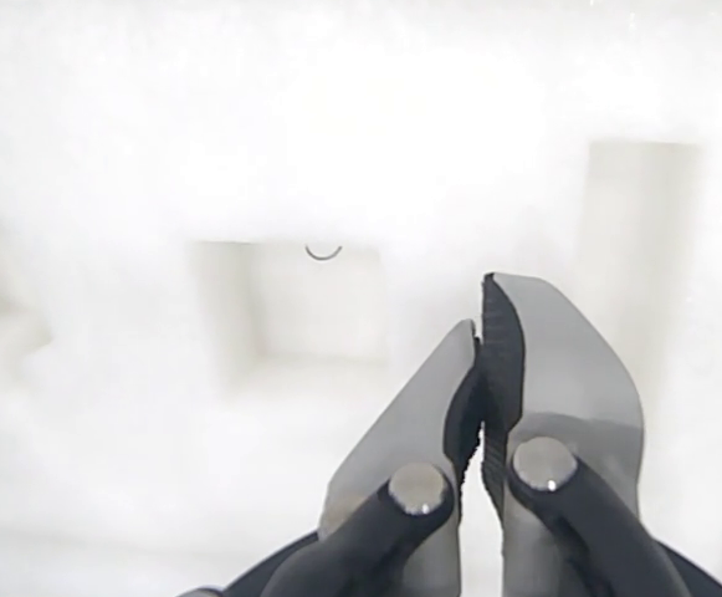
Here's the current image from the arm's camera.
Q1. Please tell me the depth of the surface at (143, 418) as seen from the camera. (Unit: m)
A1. Maybe 0.202 m.

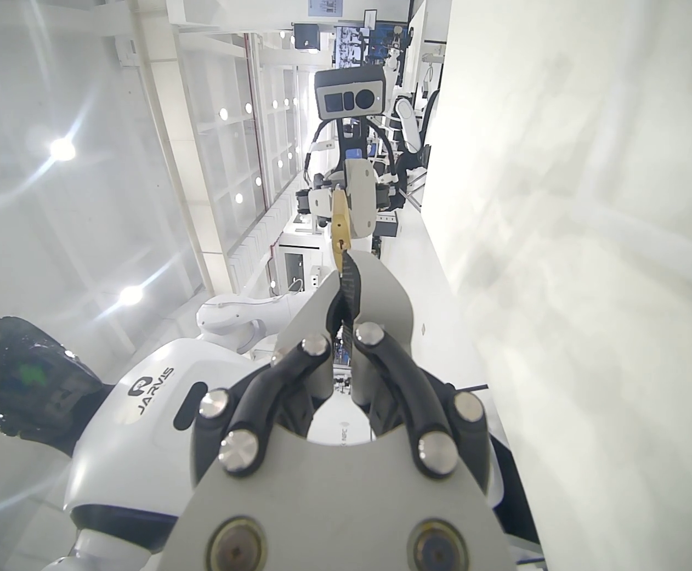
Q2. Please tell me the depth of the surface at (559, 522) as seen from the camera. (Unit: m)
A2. Maybe 0.241 m.

